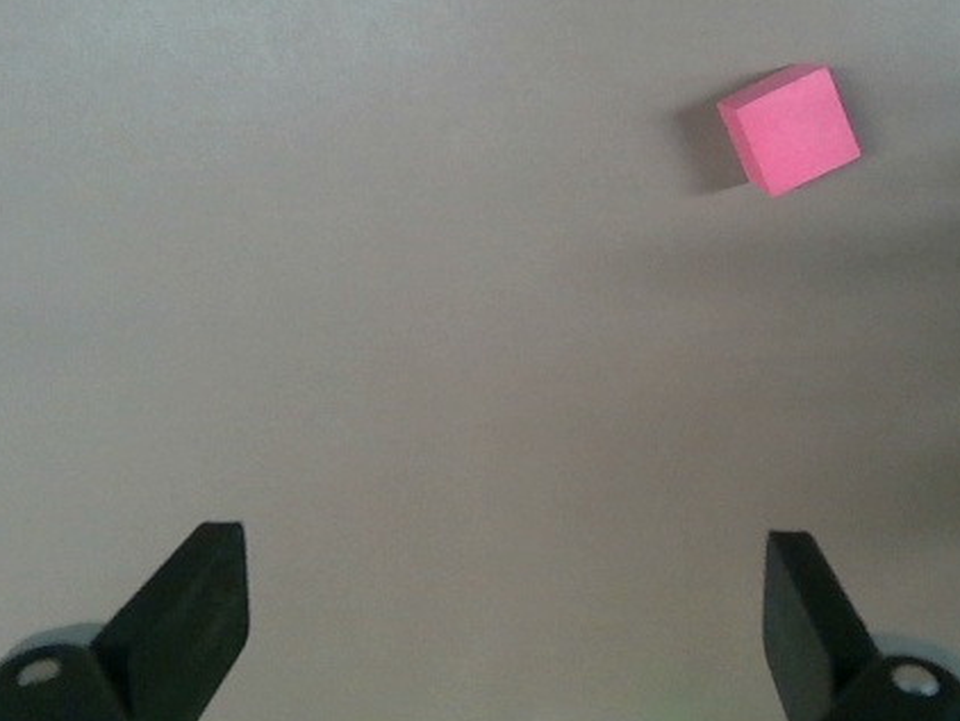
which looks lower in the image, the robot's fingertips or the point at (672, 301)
the robot's fingertips
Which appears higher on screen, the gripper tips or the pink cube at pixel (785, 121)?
the pink cube at pixel (785, 121)
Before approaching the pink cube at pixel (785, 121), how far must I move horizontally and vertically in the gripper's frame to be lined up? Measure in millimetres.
143 millimetres right, 104 millimetres up
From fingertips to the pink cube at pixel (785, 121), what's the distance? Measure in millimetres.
411 millimetres
